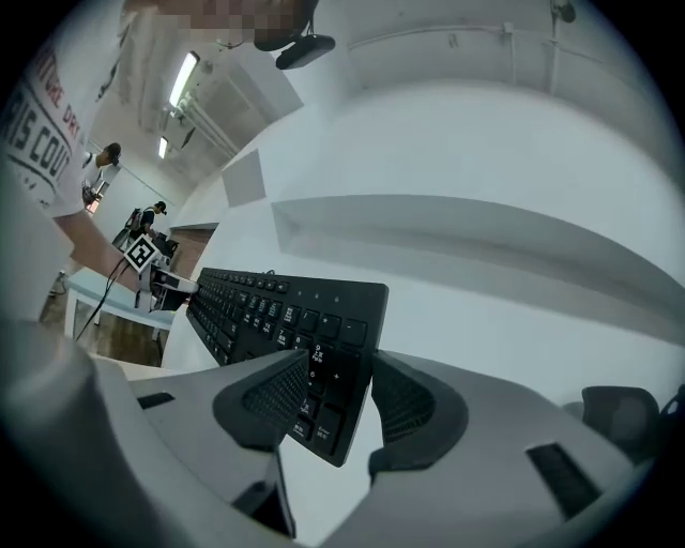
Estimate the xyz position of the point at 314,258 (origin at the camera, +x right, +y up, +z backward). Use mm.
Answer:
(-105, 45, -615)

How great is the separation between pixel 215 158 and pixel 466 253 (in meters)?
4.44

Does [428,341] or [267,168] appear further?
[267,168]

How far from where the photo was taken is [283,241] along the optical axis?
0.71 m

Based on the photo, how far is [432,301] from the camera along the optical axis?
0.39 metres

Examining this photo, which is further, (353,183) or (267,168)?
(267,168)

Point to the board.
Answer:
(267, 305)

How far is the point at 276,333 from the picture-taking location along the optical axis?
12.2 cm

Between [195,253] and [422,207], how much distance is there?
6.596ft

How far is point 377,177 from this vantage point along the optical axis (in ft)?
1.35

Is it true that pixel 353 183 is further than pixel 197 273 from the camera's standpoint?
No

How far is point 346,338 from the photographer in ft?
0.34

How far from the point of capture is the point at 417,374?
0.07 m

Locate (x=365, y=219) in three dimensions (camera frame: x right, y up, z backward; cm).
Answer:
(7.9, 16.6, -51.9)

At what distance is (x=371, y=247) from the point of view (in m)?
0.53

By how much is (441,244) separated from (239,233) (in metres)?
0.72

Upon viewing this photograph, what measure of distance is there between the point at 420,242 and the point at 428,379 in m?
0.47

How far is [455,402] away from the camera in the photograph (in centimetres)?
4.4
